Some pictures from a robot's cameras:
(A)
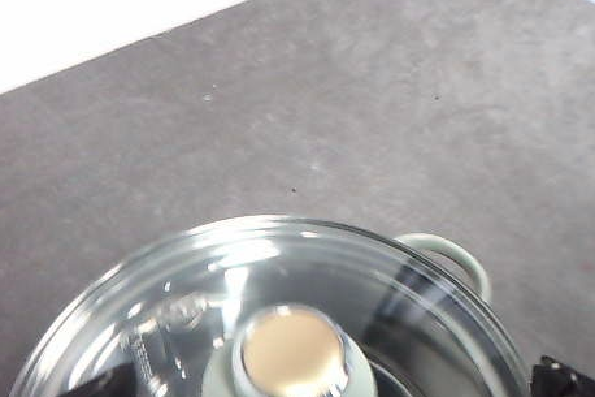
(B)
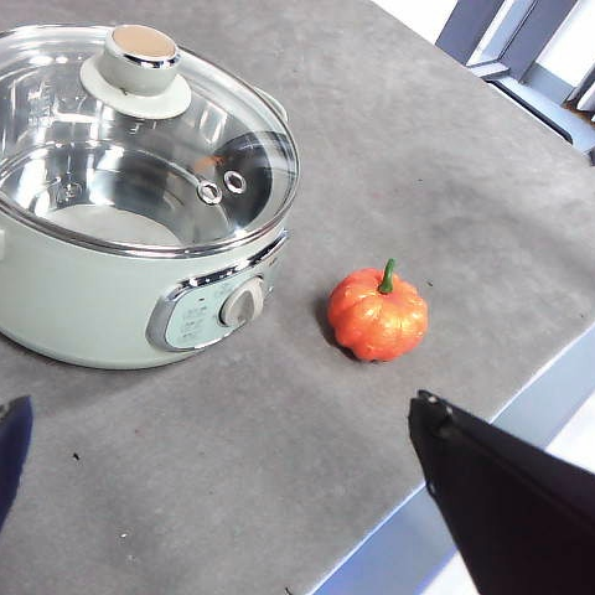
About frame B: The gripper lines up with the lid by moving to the left.
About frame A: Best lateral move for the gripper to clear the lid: left.
